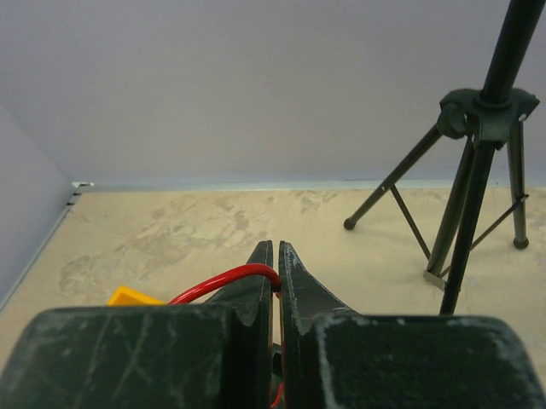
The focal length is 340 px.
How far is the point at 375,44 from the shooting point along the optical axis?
457 mm

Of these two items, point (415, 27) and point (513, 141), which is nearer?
point (513, 141)

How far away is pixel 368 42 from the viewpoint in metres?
0.456

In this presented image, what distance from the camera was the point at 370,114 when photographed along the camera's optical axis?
540mm

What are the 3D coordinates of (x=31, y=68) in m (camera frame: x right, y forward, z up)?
(-0.426, 0.570, 0.243)

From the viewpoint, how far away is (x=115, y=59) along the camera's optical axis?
0.534 meters

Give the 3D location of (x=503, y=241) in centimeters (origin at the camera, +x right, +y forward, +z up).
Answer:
(33.8, 50.1, -4.8)

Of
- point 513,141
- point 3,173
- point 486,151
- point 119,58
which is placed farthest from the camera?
point 3,173

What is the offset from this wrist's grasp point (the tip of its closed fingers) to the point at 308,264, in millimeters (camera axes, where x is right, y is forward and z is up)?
(47, 386, -70)

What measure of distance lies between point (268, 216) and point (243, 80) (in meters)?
0.235

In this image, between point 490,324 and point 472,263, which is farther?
point 472,263

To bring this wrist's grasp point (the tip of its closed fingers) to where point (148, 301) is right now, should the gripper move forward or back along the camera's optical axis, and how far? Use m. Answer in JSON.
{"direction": "forward", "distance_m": 0.304}

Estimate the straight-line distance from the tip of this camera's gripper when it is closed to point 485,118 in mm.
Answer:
202

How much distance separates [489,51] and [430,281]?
322 mm

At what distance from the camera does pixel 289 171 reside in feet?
2.174

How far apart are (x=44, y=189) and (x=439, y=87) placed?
0.803 meters

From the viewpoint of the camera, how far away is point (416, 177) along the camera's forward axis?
60.9cm

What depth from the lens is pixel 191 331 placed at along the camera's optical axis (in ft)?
0.106

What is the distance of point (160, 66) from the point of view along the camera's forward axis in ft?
1.741

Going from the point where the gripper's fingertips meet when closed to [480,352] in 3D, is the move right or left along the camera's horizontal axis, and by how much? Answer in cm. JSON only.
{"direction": "right", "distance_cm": 2.0}

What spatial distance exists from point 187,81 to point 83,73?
0.185 metres

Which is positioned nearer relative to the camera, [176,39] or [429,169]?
[176,39]

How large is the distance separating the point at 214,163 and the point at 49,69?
0.320 meters

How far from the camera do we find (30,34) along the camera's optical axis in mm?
522

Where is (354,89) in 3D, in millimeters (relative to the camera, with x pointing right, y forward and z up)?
(114, 512, 185)

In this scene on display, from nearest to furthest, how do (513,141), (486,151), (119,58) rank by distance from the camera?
(486,151) < (513,141) < (119,58)

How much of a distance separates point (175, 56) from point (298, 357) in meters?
0.558
